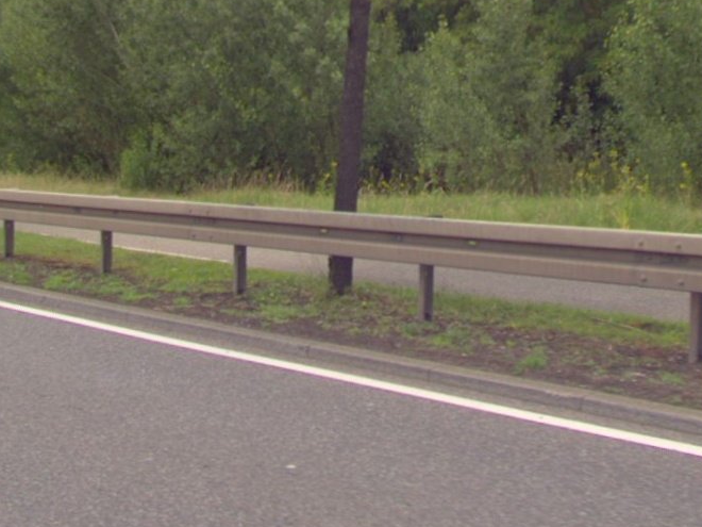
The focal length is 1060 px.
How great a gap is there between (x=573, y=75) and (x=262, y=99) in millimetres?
7864

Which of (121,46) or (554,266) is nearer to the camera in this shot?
(554,266)

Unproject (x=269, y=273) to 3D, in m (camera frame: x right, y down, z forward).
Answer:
(-0.82, 0.08, 10.90)

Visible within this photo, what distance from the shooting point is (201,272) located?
1074cm

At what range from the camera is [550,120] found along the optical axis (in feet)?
63.2

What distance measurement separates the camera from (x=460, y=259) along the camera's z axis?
6.68 metres

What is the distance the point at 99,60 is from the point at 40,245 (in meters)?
13.1

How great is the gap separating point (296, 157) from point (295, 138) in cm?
330

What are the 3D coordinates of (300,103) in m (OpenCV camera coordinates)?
(-0.85, -2.59, 17.52)

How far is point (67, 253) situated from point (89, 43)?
11.0 m

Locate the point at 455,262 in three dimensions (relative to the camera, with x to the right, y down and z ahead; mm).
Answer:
(661, -13, 6713)

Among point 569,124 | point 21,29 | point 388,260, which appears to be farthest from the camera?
point 21,29

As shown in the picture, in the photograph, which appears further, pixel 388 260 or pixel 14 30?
pixel 14 30

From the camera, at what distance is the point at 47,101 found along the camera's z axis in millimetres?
25249

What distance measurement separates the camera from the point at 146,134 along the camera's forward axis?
2200 centimetres

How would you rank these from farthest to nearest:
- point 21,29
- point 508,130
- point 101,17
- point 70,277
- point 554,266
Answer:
point 21,29, point 101,17, point 508,130, point 70,277, point 554,266

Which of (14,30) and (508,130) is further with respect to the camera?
(14,30)

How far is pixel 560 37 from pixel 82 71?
10.1 meters

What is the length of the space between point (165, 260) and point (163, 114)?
8.57m

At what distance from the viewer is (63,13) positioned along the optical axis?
21286 mm

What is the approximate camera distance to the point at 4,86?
1097 inches

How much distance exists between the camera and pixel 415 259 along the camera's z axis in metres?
6.95

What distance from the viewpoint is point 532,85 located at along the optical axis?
1630 centimetres
